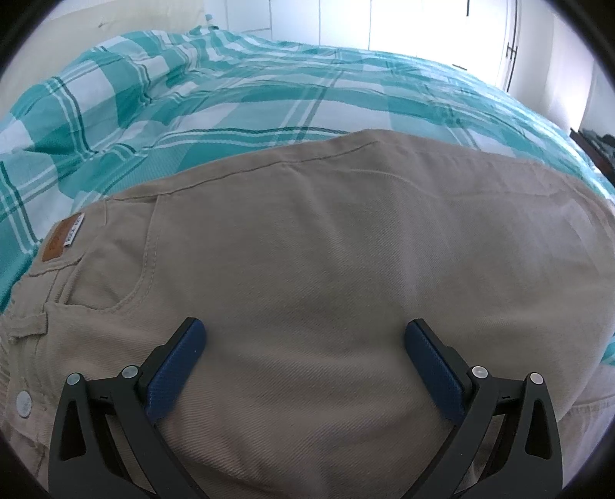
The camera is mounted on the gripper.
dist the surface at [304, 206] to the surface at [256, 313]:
0.059 metres.
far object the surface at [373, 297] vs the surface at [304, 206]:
The surface at [304, 206].
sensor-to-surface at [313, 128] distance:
0.189 metres.
